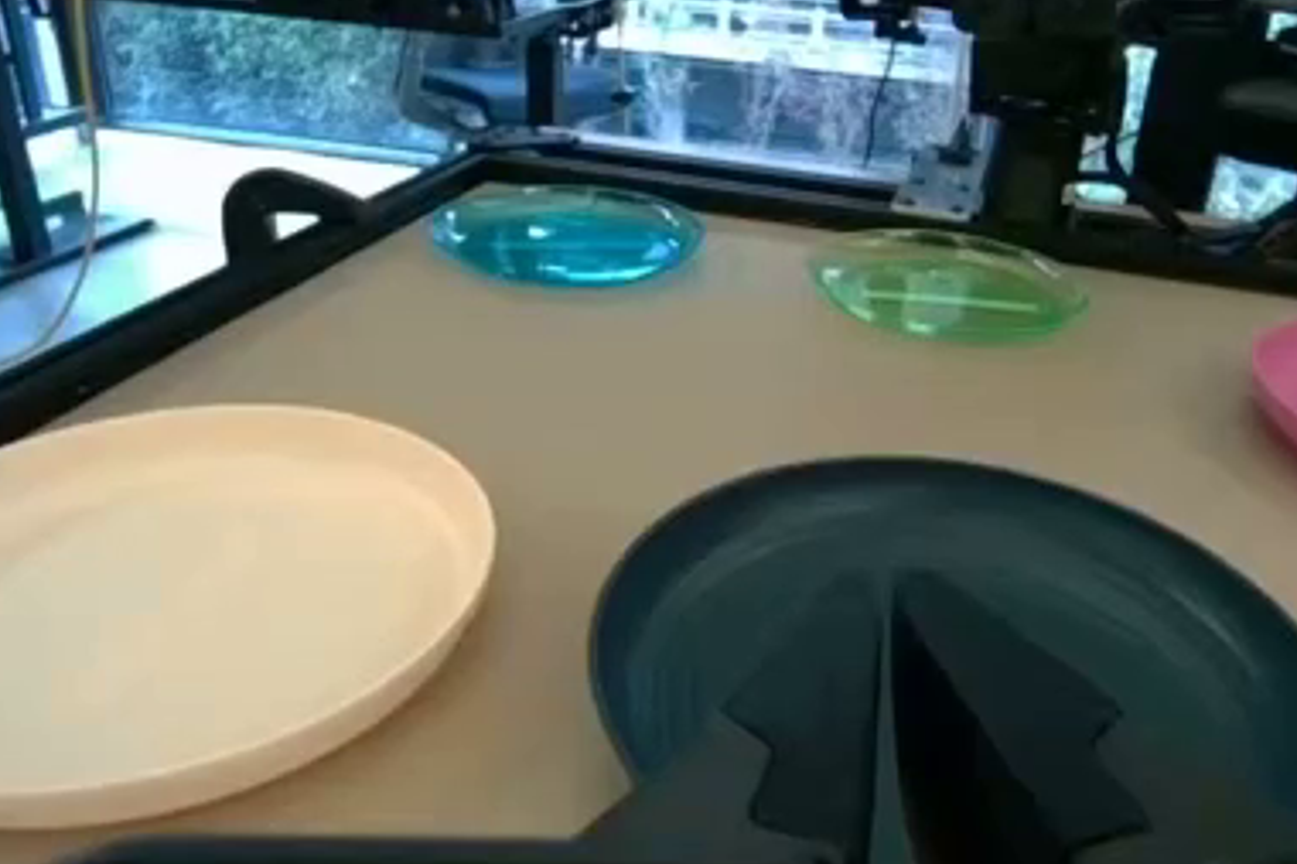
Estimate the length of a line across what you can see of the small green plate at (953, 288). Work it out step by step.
Real size ≈ 14.8 cm
Opposite edges: (812, 271), (1084, 301)
Apparent size = √((1084 − 812)² + (301 − 271)²) = 274 px
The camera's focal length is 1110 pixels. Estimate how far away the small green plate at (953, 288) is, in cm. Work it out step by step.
Distance from the camera = focal length × real size ÷ apparent size = 1110 × 14.8 ÷ 274 = 60.0 cm
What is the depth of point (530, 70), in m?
2.20
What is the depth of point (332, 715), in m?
0.27
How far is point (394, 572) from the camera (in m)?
0.35
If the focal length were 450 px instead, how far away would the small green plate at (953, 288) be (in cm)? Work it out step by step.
Distance from the camera = focal length × real size ÷ apparent size = 450 × 14.8 ÷ 274 = 24.3 cm
